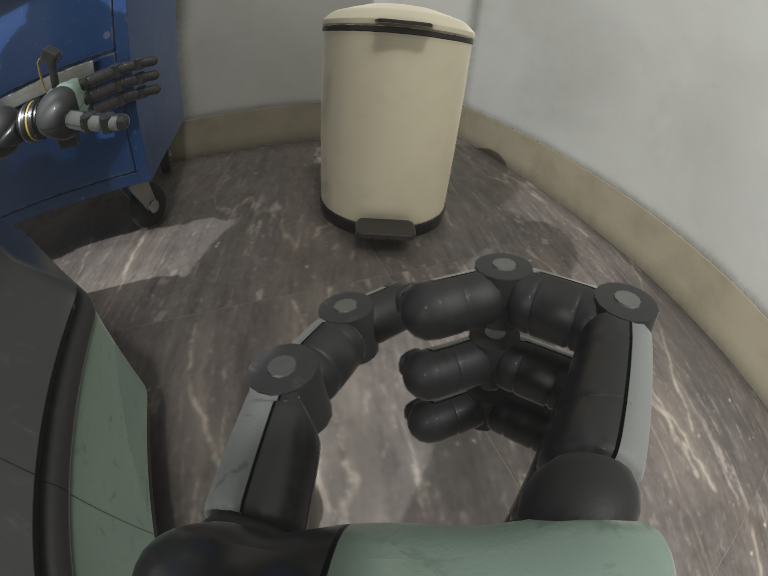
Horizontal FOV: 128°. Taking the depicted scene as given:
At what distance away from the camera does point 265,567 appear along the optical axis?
1.08 inches

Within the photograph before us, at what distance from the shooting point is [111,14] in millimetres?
265

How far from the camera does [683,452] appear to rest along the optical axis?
29.8 centimetres

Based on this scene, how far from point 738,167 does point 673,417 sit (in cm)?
45.6

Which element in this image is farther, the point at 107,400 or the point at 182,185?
the point at 182,185

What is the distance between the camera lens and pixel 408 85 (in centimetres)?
42.1

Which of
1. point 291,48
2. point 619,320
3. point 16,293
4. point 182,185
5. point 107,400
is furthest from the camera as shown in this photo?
point 291,48

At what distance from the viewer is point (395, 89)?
0.42 metres

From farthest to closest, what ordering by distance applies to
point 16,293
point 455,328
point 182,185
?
point 182,185, point 16,293, point 455,328

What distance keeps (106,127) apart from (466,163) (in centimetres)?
88.2

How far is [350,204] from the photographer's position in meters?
0.56

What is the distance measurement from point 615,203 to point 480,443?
63.2cm

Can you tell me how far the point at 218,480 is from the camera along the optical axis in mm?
60

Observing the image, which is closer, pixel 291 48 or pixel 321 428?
pixel 321 428

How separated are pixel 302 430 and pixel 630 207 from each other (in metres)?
0.80

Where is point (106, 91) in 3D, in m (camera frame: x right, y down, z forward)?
(-0.375, -0.265, 0.305)

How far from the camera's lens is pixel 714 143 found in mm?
385

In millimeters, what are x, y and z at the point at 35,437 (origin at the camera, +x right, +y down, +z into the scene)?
(-178, 76, 99)

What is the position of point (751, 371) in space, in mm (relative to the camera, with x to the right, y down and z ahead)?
(690, 157, 368)

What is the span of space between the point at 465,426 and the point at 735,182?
0.70m

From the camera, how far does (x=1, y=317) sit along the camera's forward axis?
111 mm

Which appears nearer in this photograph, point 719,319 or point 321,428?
point 321,428

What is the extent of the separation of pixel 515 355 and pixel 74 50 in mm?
634
